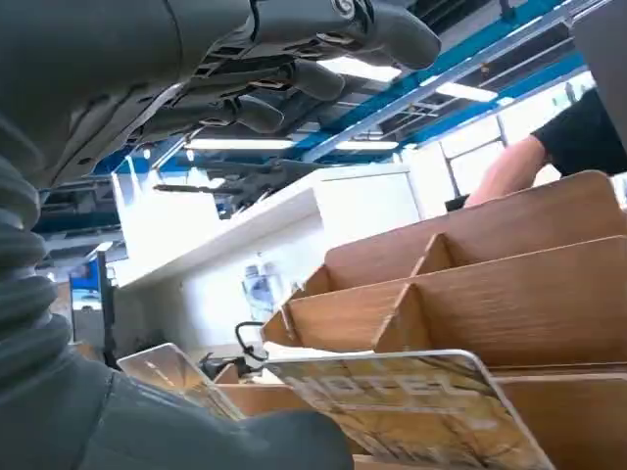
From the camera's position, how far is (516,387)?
12.5 cm

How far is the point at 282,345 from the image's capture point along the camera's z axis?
27.2 centimetres

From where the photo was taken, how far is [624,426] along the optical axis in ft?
0.36

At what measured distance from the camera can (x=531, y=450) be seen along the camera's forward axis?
0.307 feet
